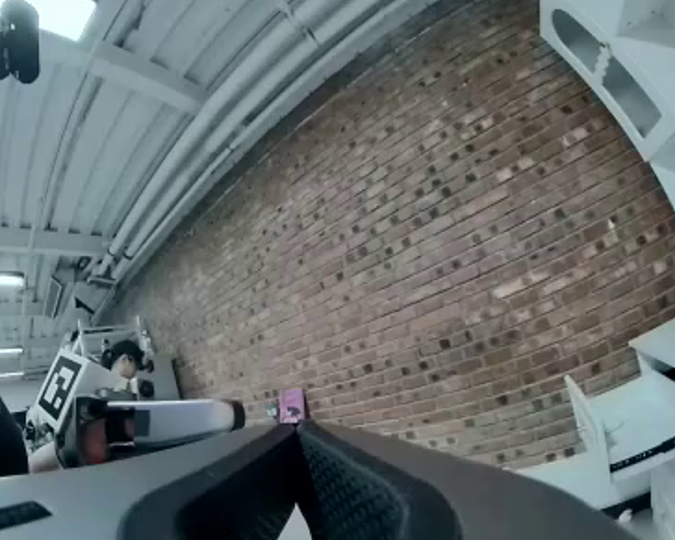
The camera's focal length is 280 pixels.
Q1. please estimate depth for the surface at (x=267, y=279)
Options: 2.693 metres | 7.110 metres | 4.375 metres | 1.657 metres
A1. 1.657 metres

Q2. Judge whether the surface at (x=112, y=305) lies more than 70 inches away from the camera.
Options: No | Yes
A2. Yes

